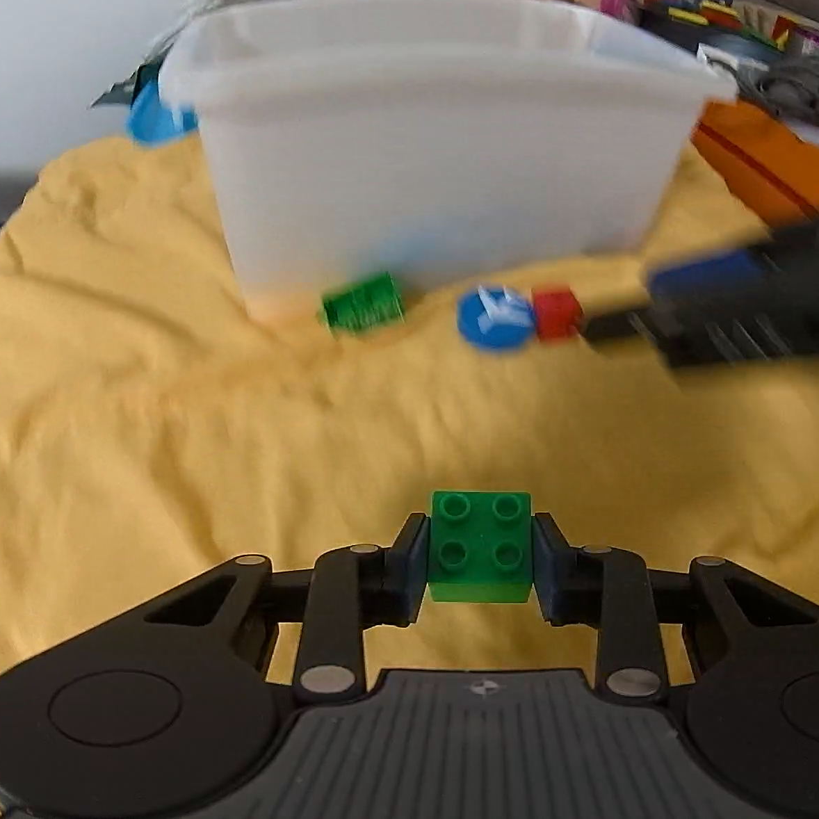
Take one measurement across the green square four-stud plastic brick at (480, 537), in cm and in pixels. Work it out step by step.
True size ≈ 3.1 cm
Edge pixels: (479, 602), (481, 492)
Apparent size = √((481 − 479)² + (602 − 492)²) = 110 px
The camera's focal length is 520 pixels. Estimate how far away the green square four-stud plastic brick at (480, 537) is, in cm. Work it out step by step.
Depth = focal length × true size ÷ apparent size = 520 × 3.1 ÷ 110 = 14.7 cm
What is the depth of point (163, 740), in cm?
4.3
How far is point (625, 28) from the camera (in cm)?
26.1
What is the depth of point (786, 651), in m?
0.060
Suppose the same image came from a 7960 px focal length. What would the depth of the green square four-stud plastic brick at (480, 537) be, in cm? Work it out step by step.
Depth = focal length × true size ÷ apparent size = 7960 × 3.1 ÷ 110 = 224.3 cm
